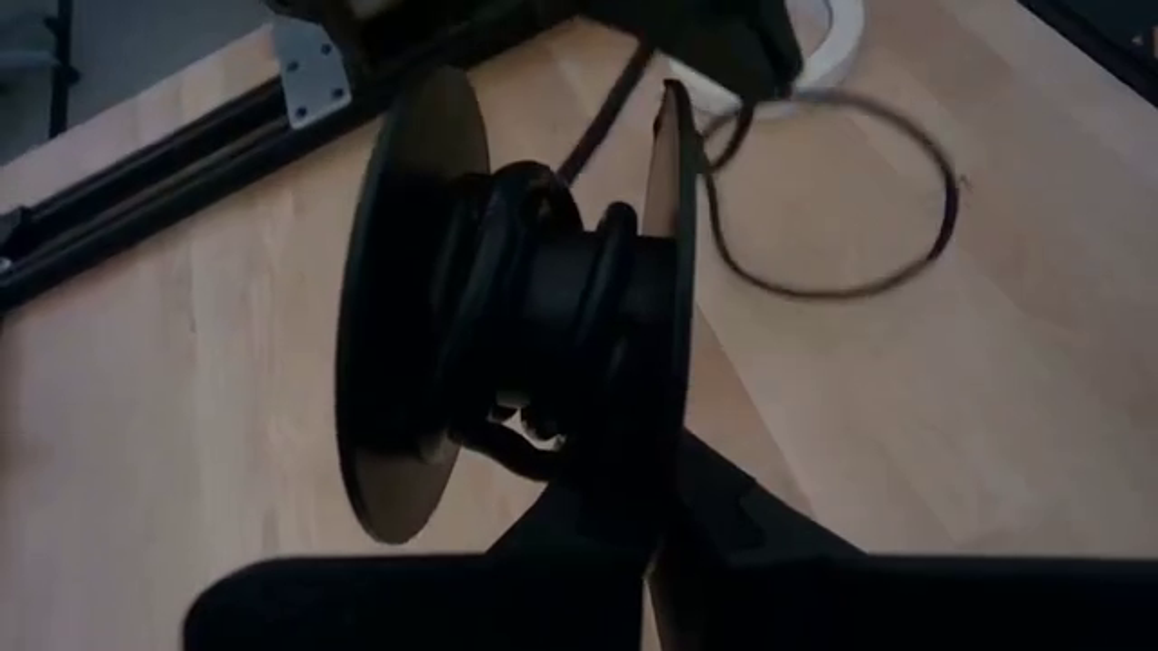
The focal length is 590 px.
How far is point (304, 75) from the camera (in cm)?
43.8
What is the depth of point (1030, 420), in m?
0.26
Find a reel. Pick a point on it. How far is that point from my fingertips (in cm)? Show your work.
Where the fingertips would meet: pixel (637, 432), depth ≈ 11.0 cm
Reel: pixel (516, 317), depth ≈ 9.4 cm
Forward = object depth - fingertip depth = 9.4 - 11.0 = -1.6 cm
Right of the fingertips ≈ -2.1 cm
Down from the fingertips ≈ -2.1 cm
Distance = sqrt(forward^2 + right^2 + down^2) = sqrt((-1.6)^2 + (-2.1)^2 + (-2.1)^2) = 3.4 cm
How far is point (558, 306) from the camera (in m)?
0.09
